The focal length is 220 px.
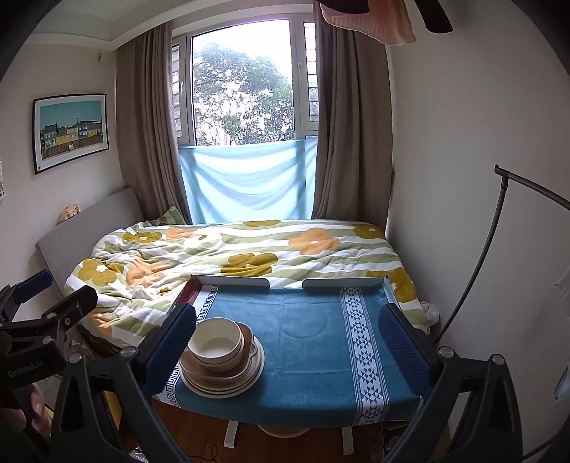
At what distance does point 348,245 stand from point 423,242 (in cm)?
41.4

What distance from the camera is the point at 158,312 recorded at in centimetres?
78.3

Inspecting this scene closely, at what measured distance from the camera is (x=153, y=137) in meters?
1.427

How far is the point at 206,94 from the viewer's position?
1437 millimetres

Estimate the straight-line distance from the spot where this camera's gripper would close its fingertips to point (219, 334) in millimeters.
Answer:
362

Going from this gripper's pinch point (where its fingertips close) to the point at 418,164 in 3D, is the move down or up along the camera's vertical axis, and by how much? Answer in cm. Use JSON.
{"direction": "up", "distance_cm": 43.9}

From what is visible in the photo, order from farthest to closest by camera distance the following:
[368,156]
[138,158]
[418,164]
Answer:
[138,158], [368,156], [418,164]

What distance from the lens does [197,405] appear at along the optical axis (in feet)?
1.092

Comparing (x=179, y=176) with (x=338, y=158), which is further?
(x=179, y=176)

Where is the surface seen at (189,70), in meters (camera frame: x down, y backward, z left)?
(-1.462, -1.306, 0.812)

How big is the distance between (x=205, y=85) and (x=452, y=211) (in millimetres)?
1919

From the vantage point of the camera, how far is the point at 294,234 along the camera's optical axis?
1316mm

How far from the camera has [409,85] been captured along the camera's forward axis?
0.804 meters

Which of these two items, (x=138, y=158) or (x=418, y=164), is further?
(x=138, y=158)

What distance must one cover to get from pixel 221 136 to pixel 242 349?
165.6 centimetres

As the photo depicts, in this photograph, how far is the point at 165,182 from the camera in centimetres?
156.9

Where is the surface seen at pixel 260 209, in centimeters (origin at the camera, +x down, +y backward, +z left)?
(-25.8, -171.9, 19.0)

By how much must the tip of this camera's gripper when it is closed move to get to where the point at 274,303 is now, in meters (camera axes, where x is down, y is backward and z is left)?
(0.133, -0.463, 0.030)

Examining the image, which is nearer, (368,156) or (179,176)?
(368,156)

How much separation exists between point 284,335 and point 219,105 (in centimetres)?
173.4

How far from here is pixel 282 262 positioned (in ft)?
3.557

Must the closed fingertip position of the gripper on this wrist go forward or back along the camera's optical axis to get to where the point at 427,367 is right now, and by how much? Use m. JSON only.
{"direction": "back", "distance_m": 0.065}

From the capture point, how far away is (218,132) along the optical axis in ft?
5.121

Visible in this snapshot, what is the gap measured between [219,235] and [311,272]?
640 mm

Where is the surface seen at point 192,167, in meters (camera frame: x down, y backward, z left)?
(-0.610, -1.608, 0.757)

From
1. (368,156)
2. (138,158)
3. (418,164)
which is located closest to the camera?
(418,164)

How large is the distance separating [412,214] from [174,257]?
1361 millimetres
